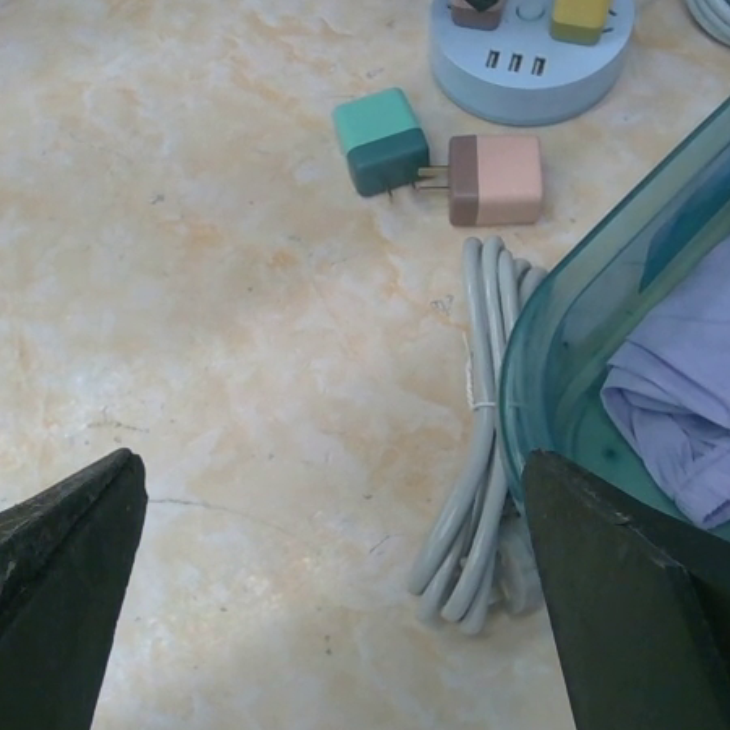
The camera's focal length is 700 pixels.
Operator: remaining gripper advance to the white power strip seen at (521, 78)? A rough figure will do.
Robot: ~0.26 m
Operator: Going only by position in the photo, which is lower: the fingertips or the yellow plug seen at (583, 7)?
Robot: the fingertips
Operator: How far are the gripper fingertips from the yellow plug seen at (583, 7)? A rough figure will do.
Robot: ~0.30 m
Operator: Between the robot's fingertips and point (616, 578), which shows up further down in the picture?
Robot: point (616, 578)
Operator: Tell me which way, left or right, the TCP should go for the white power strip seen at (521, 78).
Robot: right
